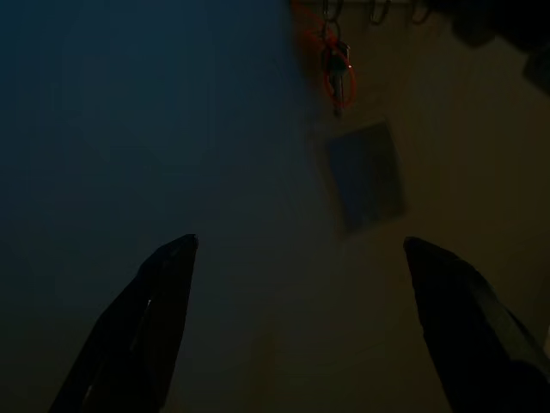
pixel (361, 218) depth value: 11.7 inches
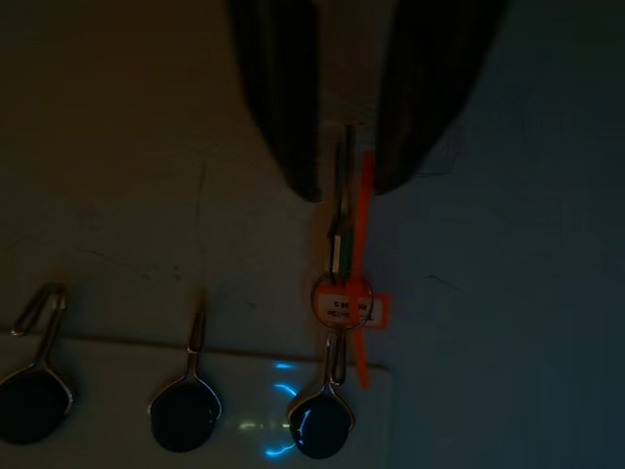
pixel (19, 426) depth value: 4.6 inches
